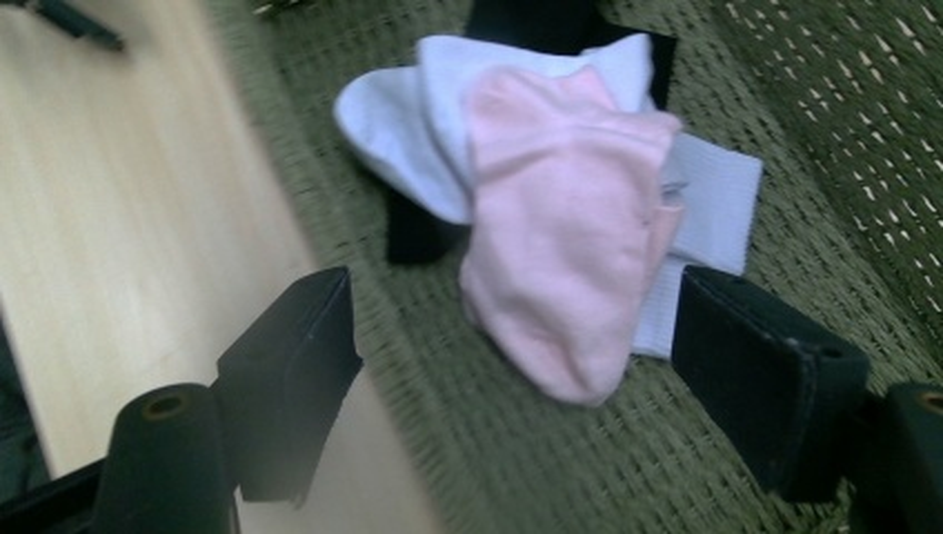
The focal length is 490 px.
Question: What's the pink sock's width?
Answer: 0.089 metres.

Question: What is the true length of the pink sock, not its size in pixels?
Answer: 0.160 metres.

